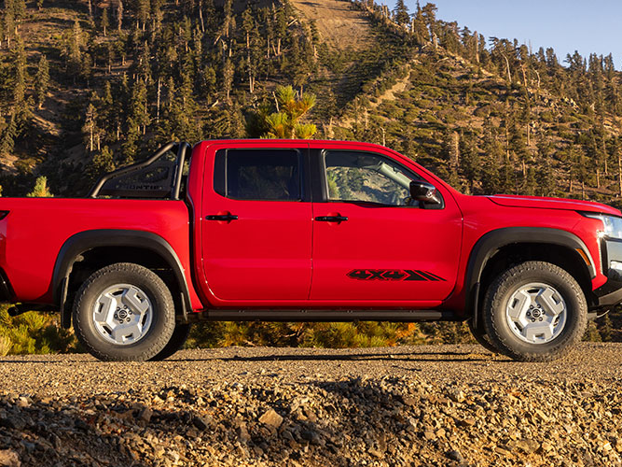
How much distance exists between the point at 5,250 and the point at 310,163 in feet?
9.35

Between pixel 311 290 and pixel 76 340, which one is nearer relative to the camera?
pixel 311 290

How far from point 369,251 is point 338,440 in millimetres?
2446

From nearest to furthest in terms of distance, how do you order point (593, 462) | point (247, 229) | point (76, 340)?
1. point (593, 462)
2. point (247, 229)
3. point (76, 340)

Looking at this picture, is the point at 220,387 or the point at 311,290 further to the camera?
the point at 311,290

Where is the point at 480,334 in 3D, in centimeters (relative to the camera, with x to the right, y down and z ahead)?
(166, 99, 699)

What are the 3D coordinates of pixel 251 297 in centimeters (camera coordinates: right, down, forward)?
(-54, 58, 645)

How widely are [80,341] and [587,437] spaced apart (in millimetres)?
4226

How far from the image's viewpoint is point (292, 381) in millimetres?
4964

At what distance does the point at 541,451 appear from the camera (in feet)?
14.2

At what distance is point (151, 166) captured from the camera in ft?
23.2

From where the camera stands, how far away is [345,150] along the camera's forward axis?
6.68m

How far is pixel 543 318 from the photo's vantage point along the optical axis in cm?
646

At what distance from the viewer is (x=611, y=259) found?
6.51 meters

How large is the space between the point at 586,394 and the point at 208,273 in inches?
128

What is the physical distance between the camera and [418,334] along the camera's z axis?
648 inches

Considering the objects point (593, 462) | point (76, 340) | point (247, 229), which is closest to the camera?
point (593, 462)

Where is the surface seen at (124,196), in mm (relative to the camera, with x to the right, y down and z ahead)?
(-1871, -370, 7152)

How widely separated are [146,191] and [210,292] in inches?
53.8

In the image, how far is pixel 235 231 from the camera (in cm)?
633

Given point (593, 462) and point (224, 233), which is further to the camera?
point (224, 233)

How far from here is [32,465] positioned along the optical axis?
3241 millimetres

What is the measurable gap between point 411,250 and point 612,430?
2322 millimetres
